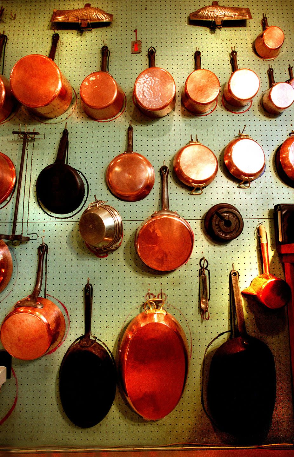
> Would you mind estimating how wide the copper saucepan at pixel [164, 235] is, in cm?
Roughly 23.7 cm.
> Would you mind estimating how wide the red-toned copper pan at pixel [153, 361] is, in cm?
Roughly 26.9 cm.
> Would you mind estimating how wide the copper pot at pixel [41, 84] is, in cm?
Roughly 23.2 cm.
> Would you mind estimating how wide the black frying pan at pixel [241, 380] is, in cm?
Roughly 26.3 cm.
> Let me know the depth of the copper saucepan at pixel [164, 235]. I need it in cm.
Roughly 124.2 cm.
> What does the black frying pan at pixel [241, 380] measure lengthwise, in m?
Roughly 0.703 m.
